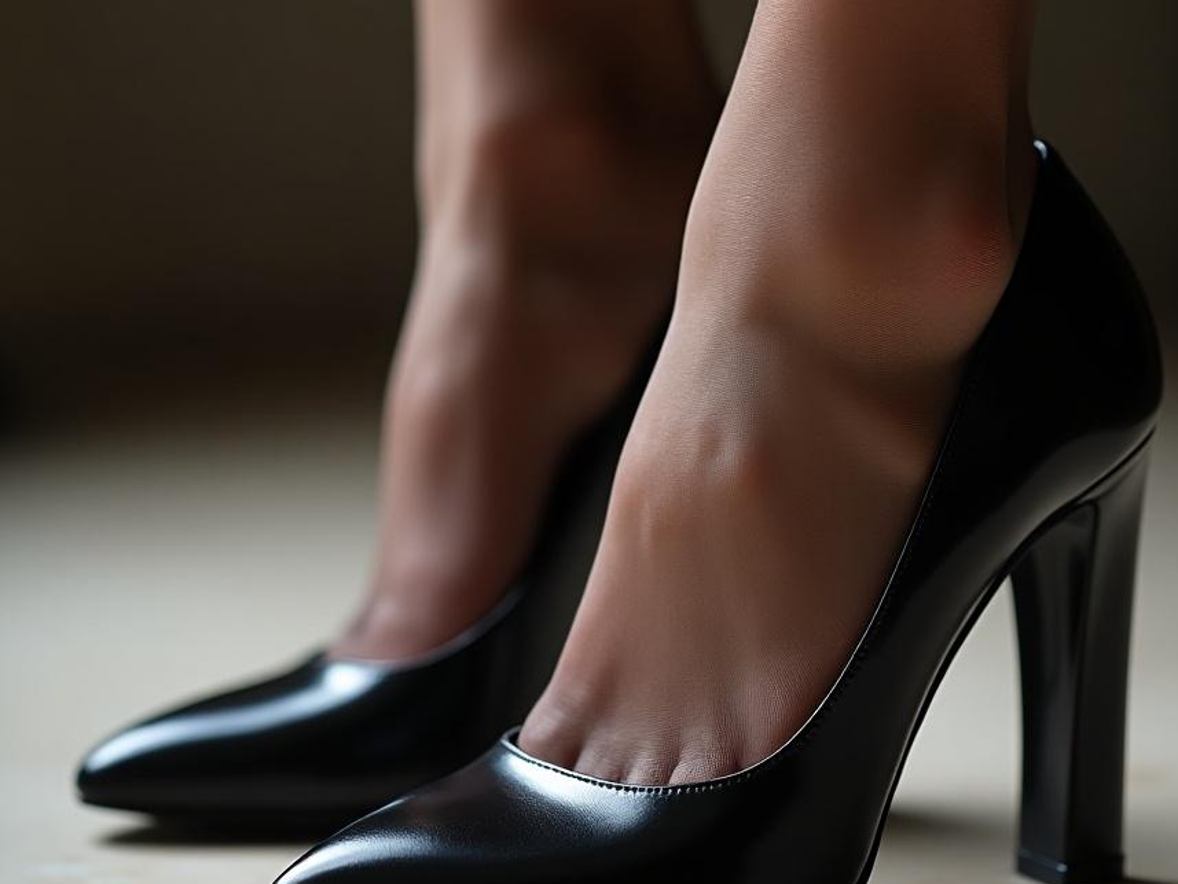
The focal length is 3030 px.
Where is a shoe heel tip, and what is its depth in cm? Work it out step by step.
Location: (1071, 870)
Opposite edges: (1016, 868), (1123, 875)
Size in pixels = sqrt((1123 - 1016)^2 + (875 - 868)^2) = 107 px
True size ≈ 2.5 cm
Depth = focal length * true size / size in pixels = 3030 * 2.5 / 107 = 70.8 cm
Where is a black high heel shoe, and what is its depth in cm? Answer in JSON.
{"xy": [855, 744], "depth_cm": 65.1}
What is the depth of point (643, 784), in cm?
64.7
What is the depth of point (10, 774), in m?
0.810
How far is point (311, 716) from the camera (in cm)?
75.1
